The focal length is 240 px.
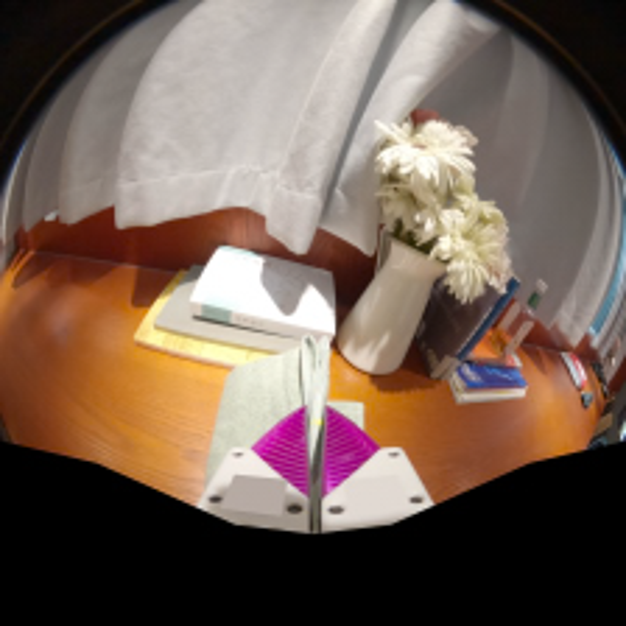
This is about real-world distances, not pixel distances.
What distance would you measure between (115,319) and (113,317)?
0.011 meters

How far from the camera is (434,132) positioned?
0.185 m

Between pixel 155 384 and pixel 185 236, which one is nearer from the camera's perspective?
pixel 155 384

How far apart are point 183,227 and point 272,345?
294 mm

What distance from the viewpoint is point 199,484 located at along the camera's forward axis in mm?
200

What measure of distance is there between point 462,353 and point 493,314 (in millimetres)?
93

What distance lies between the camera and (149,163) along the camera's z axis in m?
0.206

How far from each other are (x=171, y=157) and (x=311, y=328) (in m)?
0.317

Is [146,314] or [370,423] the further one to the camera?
[146,314]

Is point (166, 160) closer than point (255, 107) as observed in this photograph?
Yes

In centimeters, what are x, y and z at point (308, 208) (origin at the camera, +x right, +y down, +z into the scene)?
(-0.5, -11.0, 24.2)

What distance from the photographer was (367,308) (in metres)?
0.369

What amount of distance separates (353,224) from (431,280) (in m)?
0.136

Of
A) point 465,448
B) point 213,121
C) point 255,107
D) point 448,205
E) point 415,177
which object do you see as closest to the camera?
point 415,177

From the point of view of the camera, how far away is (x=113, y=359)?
280 millimetres

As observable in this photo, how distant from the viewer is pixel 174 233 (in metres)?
0.415

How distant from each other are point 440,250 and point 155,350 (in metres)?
0.401

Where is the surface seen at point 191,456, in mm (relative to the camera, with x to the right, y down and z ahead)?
(-145, 171, 224)

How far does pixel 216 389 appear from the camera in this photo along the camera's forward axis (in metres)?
0.306

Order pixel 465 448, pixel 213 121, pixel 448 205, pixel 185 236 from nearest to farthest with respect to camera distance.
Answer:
pixel 448 205
pixel 213 121
pixel 465 448
pixel 185 236

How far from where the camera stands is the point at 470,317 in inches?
13.54

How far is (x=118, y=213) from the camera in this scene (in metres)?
0.224

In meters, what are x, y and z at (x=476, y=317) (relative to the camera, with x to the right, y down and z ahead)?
(0.263, 0.008, 0.331)
